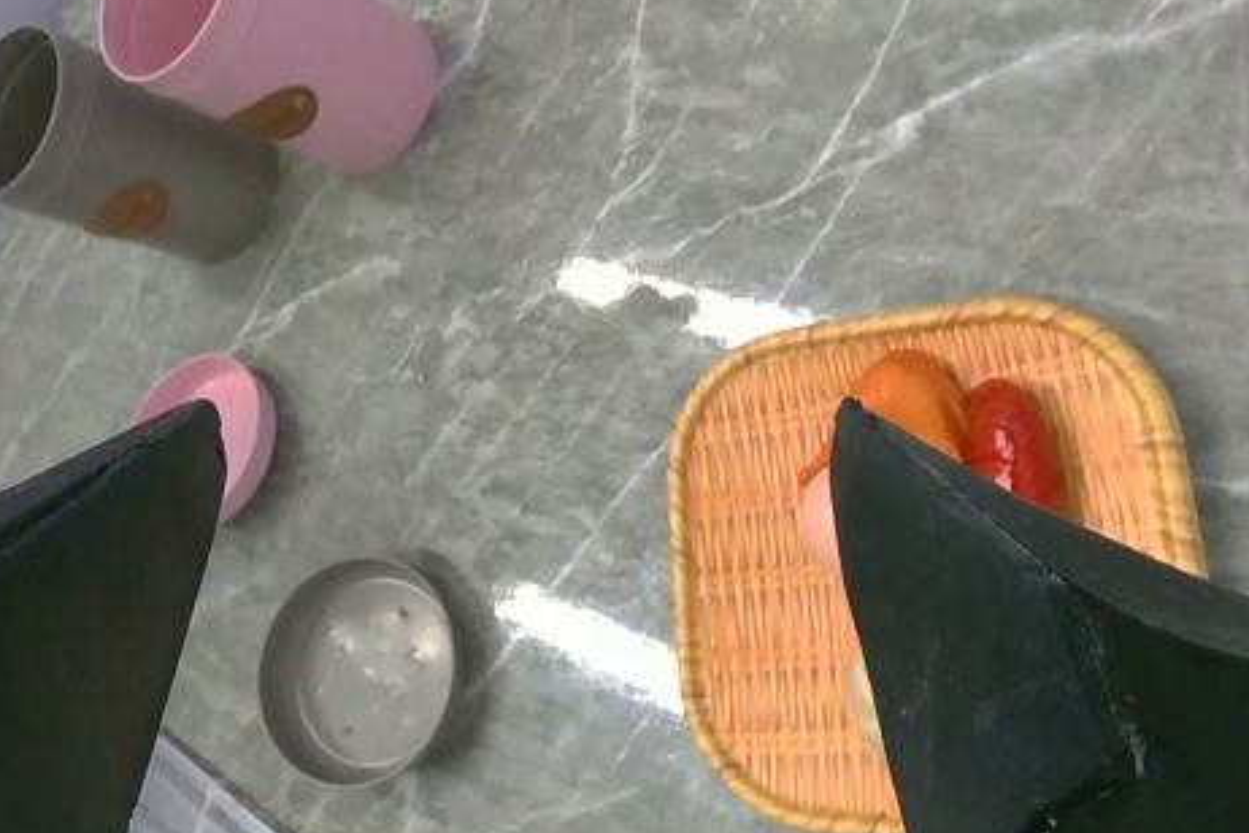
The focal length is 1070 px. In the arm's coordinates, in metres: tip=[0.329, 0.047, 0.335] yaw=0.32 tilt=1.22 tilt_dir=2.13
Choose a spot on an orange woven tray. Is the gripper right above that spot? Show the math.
Orange woven tray: pixel (763, 615)
Where the gripper would land: (1008, 539)
Error right in the image ≈ -0.098 m
Error up in the image ≈ -0.029 m
Image right, in the arm's axes = (cos(yaw), sin(yaw)) = (cos(0.32), sin(0.32)) = (0.949, 0.315)
Image up, in the arm's axes = (-sin(yaw), cos(yaw)) = (-0.315, 0.949)
Move = error right × image right + error up × image up = -0.098 × (0.949, 0.315) + (-0.029) × (-0.315, 0.949) = (-0.084, -0.058) m
Goal = tip + move = (0.329, 0.047) + (-0.084, -0.058) = (0.245, -0.011) m
Length of the move = √((-0.084)² + (-0.058)²) = 0.102 m
Lined up (within 0.02 m)? 0.102 ≥ 0.02, so no
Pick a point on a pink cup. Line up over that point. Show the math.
Pink cup: pixel (228, 20)
Where the gripper would land: (1008, 539)
Error right in the image ≈ -0.300 m
Error up in the image ≈ 0.246 m
Image right, in the arm's axes = (cos(yaw), sin(yaw)) = (cos(0.32), sin(0.32)) = (0.949, 0.315)
Image up, in the arm's axes = (-sin(yaw), cos(yaw)) = (-0.315, 0.949)
Move = error right × image right + error up × image up = -0.300 × (0.949, 0.315) + 0.246 × (-0.315, 0.949) = (-0.362, 0.139) m
Goal = tip + move = (0.329, 0.047) + (-0.362, 0.139) = (-0.033, 0.186) m
Length of the move = √((-0.362)² + 0.139²) = 0.388 m
Lined up already (within 0.02 m)? 0.388 ≥ 0.02, so no
